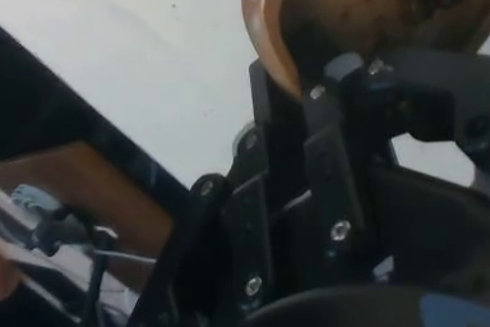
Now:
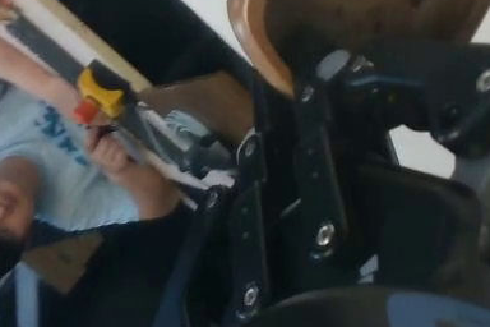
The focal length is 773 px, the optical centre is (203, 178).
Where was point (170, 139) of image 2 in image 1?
[13, 217]
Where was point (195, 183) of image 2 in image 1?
[40, 261]
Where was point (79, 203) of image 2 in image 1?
out of view
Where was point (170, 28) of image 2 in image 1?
[11, 101]
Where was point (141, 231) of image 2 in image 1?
out of view
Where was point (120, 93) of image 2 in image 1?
out of view
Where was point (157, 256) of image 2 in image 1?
out of view
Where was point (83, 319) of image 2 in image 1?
out of view
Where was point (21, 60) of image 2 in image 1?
out of view
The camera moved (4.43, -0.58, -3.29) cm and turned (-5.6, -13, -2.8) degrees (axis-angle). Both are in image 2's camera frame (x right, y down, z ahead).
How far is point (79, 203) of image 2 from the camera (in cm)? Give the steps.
Same point in image 1: out of view, so can't triangulate
Depth: about 194.3 cm
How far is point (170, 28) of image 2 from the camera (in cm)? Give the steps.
Same point in image 1: (11, 101)
Lens distortion: small
With the camera's turn undone = (11, 101) rotated by (5.6, 13, 2.8) degrees = (195, 22)
Disparity in x = 195 - 170 = 25 px
Pixels from centre = 195 - 203 = -8 px
Depth = (focal length * move right - pixels from centre * move ahead) / disparity = (773 * 4.43 - (-8) * (-3.29)) / 25 = (3424.39 - 26.32) / 25 = 3398.07 / 25 = 135.9 cm
